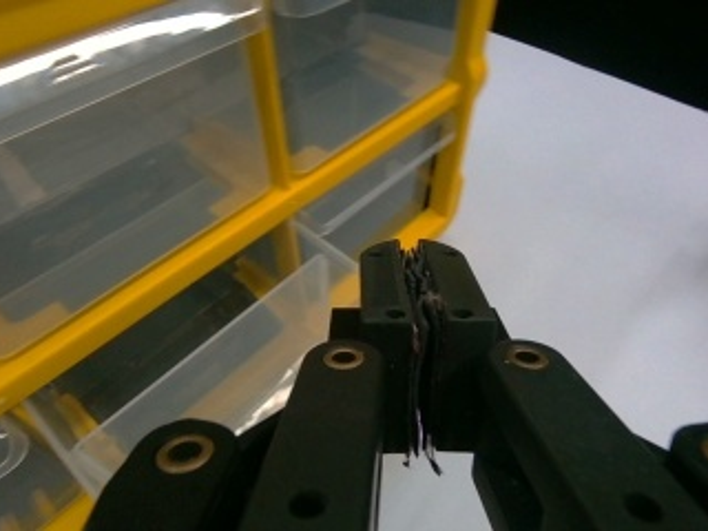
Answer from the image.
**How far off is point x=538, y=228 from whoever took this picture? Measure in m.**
Roughly 0.354 m.

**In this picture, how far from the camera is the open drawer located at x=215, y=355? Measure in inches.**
Roughly 7.3 in.

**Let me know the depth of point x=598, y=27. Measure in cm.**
Roughly 52.8 cm.

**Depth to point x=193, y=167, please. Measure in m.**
Roughly 0.166 m.

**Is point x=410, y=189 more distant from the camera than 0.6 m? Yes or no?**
No.

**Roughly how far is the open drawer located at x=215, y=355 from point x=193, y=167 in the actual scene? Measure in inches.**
Roughly 2.8 in.

